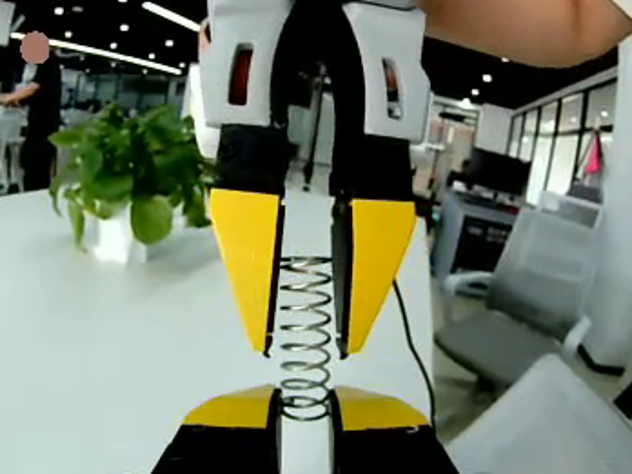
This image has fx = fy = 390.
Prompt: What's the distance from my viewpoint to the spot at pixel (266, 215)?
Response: 109 mm

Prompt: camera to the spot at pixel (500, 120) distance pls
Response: 5424 mm

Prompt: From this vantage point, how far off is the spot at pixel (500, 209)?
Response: 2805 mm

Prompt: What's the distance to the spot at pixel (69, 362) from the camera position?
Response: 357 mm

